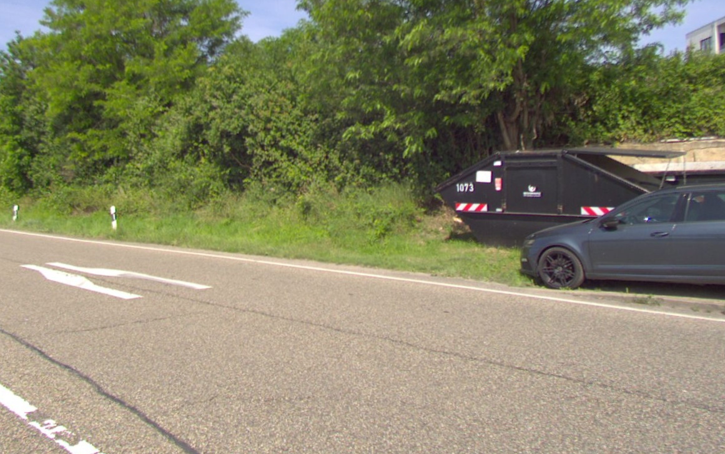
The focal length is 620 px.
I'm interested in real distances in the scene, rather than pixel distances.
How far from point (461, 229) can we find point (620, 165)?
438cm

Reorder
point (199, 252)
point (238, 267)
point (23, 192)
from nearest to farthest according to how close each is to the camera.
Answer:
point (238, 267) → point (199, 252) → point (23, 192)

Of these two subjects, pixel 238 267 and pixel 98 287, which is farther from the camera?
pixel 238 267

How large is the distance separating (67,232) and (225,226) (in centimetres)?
686

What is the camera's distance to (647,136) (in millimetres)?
17367

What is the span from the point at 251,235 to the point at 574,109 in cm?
965

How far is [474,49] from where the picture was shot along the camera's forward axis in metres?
13.7

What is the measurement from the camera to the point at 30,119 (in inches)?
1219

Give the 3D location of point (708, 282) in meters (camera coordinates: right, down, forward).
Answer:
(4.39, 0.67, 8.79)

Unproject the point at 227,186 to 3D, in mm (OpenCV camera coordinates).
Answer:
(-4791, -1368, 21632)

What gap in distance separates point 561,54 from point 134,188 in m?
17.4

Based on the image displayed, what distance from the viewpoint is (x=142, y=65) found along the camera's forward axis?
86.3 feet

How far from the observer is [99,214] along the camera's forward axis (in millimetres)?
25067

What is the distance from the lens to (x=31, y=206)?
107ft

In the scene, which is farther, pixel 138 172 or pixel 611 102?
pixel 138 172

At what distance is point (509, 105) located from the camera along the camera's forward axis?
17108mm

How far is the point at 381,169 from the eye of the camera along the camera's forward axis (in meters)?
18.0

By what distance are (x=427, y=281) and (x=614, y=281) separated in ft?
9.03

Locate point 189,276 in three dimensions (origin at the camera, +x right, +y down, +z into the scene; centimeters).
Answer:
(-312, 87, 1100)

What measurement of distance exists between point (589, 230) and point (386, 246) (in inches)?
228

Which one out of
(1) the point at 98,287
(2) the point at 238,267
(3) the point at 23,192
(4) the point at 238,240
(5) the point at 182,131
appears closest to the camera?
(1) the point at 98,287

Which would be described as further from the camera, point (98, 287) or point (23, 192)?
point (23, 192)

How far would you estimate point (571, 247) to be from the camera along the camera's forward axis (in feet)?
32.2
